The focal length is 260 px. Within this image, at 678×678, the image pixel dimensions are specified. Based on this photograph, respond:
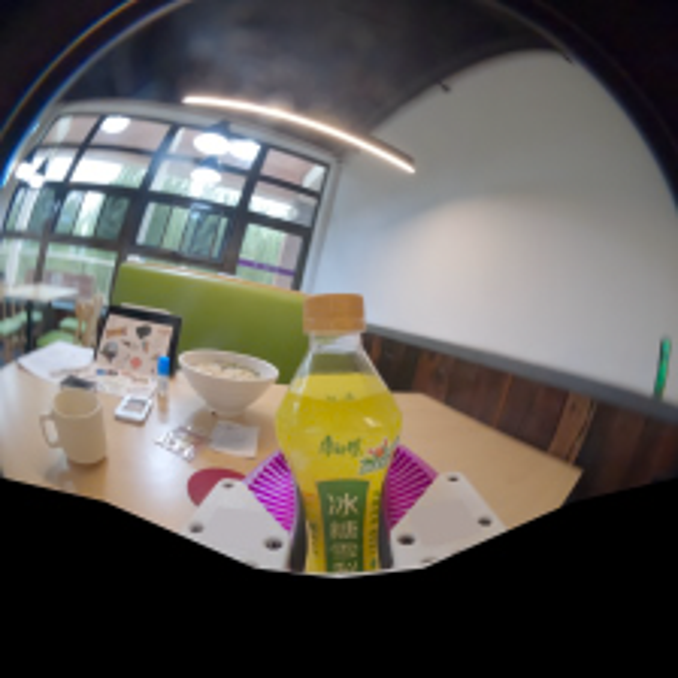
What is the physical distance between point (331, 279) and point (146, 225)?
224.4cm

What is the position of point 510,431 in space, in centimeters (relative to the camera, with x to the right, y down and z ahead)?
(50.7, 28.1, 63.4)

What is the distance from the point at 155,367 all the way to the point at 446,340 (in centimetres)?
121.7

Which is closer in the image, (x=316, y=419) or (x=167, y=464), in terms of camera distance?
(x=316, y=419)

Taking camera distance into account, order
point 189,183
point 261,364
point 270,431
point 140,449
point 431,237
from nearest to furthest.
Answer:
point 140,449
point 270,431
point 261,364
point 431,237
point 189,183

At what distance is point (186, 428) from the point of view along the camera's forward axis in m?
0.366

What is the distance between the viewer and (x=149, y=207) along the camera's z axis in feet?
6.905

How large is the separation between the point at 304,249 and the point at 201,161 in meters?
1.814

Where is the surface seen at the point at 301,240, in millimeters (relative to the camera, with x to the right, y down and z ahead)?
(-504, -1236, 3196)

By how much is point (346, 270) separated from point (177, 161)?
97.77 inches

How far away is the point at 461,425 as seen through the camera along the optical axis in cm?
70.4

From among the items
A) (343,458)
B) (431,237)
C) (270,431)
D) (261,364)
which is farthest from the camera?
(431,237)

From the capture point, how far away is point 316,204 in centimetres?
313.3

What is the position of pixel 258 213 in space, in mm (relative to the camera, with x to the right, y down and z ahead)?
(-987, -1497, 2834)

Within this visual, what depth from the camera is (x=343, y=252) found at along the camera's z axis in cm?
245.9

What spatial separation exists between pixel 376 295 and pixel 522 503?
1.684 metres

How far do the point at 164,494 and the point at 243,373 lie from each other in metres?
0.342

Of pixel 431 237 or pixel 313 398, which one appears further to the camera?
pixel 431 237

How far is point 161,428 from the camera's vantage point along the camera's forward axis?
334 millimetres

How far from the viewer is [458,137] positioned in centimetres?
119.3

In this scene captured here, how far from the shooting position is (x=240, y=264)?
113.40 inches

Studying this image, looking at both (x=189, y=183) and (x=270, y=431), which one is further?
(x=189, y=183)

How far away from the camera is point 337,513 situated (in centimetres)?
9.1
